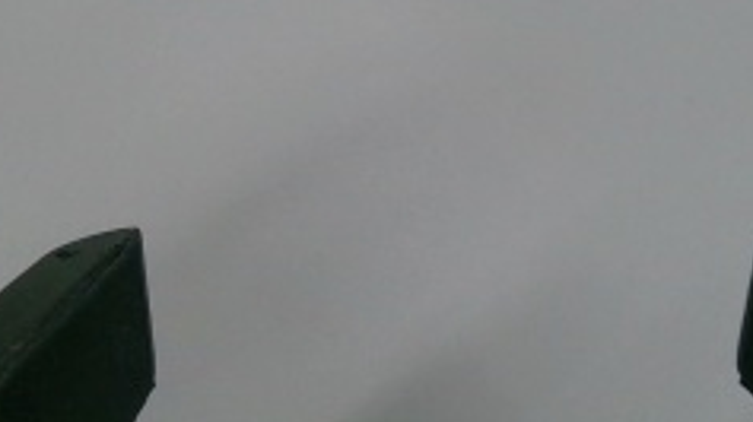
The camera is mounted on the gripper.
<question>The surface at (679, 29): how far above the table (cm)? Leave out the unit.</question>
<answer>0.0</answer>
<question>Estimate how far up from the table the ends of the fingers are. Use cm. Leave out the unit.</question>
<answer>4.5</answer>
